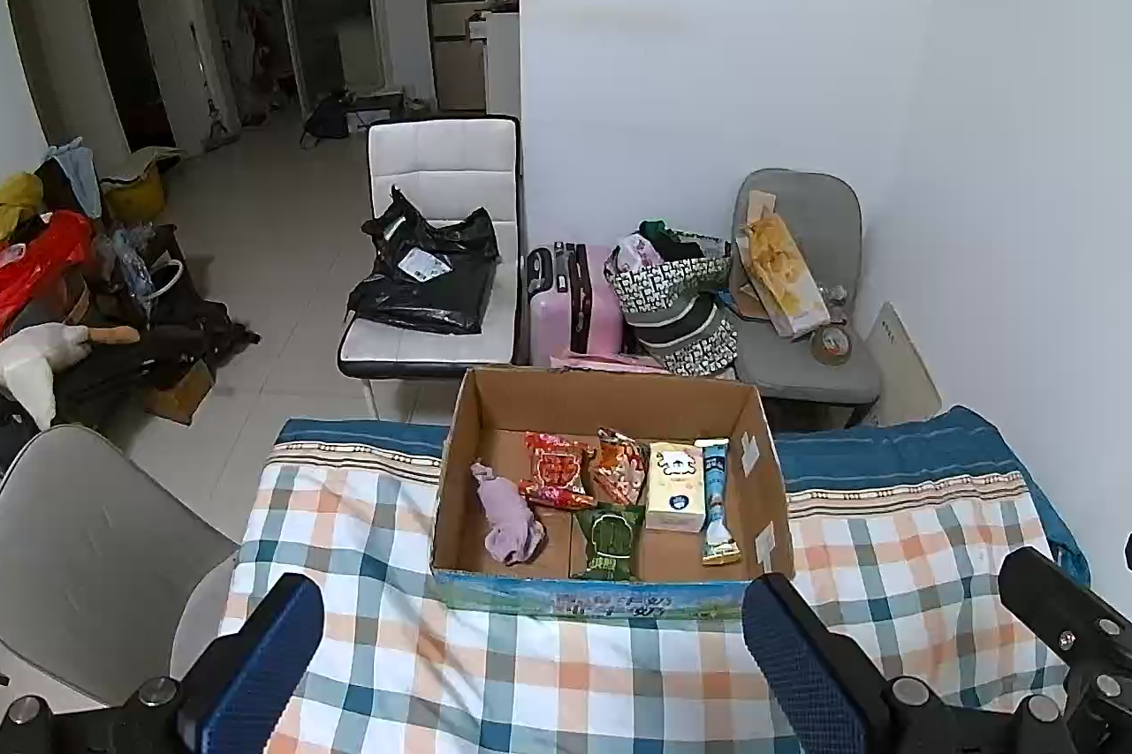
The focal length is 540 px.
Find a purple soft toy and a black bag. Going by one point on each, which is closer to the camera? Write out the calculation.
Purple soft toy: at (509, 520), depth ≈ 55.3 cm
Black bag: at (429, 264), depth ≈ 130.4 cm
Comparison: 55.3 < 130.4
Answer: purple soft toy
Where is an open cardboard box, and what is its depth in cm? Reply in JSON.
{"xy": [770, 480], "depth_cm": 52.8}
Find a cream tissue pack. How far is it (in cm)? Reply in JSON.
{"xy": [674, 498], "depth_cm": 55.9}
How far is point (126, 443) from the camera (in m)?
1.590
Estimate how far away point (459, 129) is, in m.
1.190
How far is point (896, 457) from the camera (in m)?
0.631
